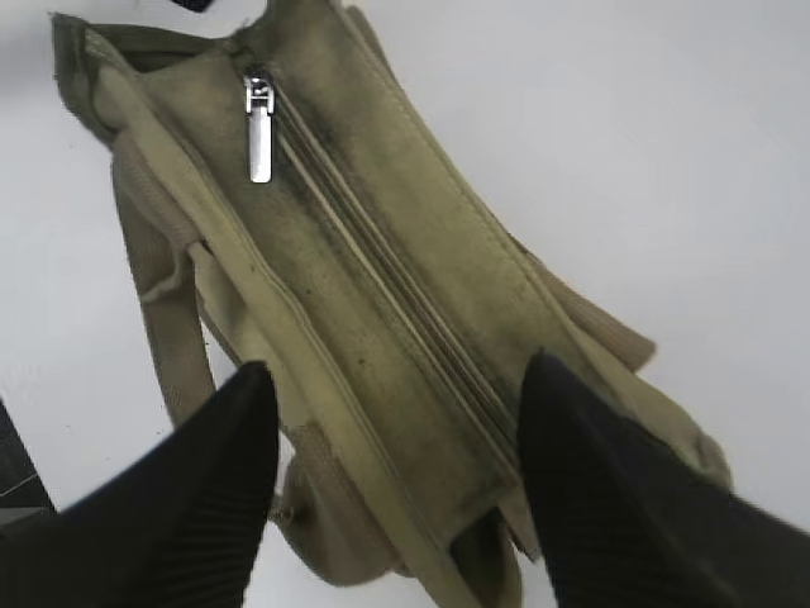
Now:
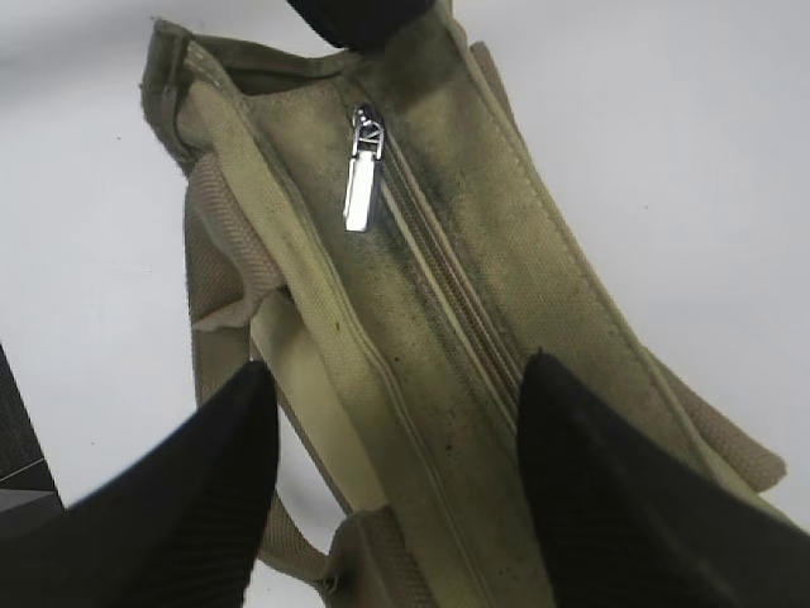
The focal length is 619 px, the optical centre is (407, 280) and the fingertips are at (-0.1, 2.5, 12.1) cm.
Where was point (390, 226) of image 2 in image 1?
[291, 173]
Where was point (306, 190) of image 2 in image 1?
[208, 151]
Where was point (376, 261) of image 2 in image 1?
[283, 207]
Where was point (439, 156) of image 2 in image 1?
[327, 103]
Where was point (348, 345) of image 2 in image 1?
[261, 284]
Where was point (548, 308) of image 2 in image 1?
[436, 224]
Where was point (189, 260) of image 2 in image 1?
[124, 238]
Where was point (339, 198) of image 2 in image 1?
[242, 154]
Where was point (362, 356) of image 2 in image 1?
[273, 291]
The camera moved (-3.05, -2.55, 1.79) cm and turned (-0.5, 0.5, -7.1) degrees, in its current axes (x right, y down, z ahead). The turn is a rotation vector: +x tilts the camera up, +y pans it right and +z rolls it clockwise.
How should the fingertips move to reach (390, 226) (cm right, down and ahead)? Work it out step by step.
In image 1: (291, 173)
Lens distortion: small
Without the rotation = (291, 173) rotated by (0.5, -0.5, 7.1) degrees = (300, 153)
Parallax in x = 300 - 390 = -90 px
Pixels from centre = 300 - 407 = -107 px
Depth = (focal length * move right - pixels from centre * move ahead) / parallax = (619 * (-3.05) - (-107) * 1.79) / (-90) = (-1887.95 - (-191.53)) / (-90) = -1696.42 / (-90) = 18.8 cm
Right of the camera = (x - centre x) * depth / focal length = (390 - 407) * 18.8 / 619 = -0.5 cm
Down from the camera = (y - centre y) * depth / focal length = (226 - 280) * 18.8 / 619 = -1.6 cm
Offset = (right, down, depth) - fingertips = (-0.5, -1.6, 18.8) - (-0.1, 2.5, 12.1) = (-0.4, -4.1, 6.7) cm
If I closed now, would that point be between the fingertips? no
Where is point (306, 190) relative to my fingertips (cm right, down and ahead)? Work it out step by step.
In image 1: (208, 151)
Lens distortion: small
Without the rotation = (208, 151) rotated by (0.5, -0.5, 7.1) degrees = (220, 121)
Parallax in x = 220 - 306 = -86 px
Pixels from centre = 220 - 407 = -187 px
Depth = (focal length * move right - pixels from centre * move ahead) / parallax = (619 * (-3.05) - (-187) * 1.79) / (-86) = (-1887.95 - (-334.73)) / (-86) = -1553.22 / (-86) = 18.1 cm
Right of the camera = (x - centre x) * depth / focal length = (306 - 407) * 18.1 / 619 = -3.0 cm
Down from the camera = (y - centre y) * depth / focal length = (190 - 280) * 18.1 / 619 = -2.6 cm
Offset = (right, down, depth) - fingertips = (-3.0, -2.6, 18.1) - (-0.1, 2.5, 12.1) = (-2.9, -5.1, 6.0) cm
If I closed now, would that point be between the fingertips? no
